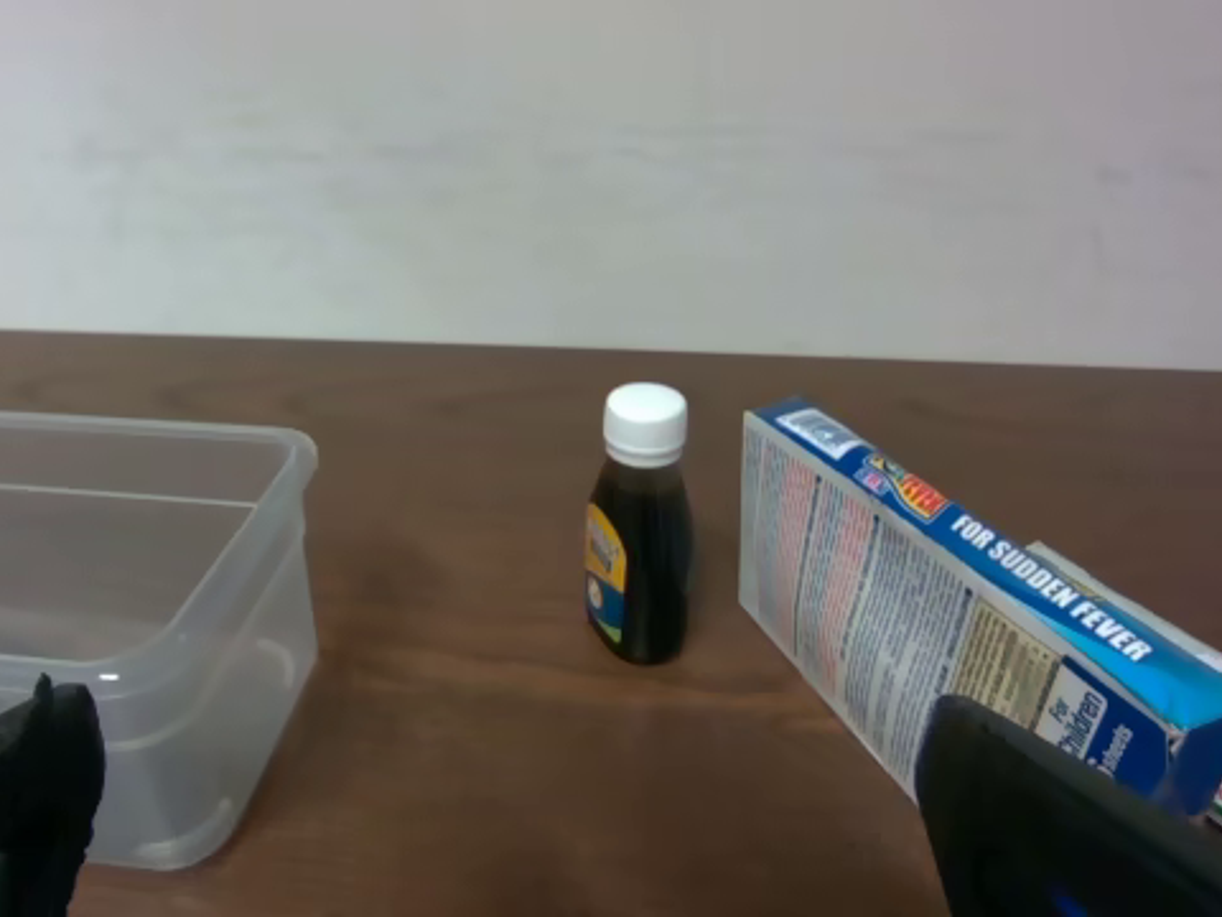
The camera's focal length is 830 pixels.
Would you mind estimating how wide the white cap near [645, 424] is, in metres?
0.029
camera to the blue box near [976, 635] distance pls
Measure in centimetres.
22.7
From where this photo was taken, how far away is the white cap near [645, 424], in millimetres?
290
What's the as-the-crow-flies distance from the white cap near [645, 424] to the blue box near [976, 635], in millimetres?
119
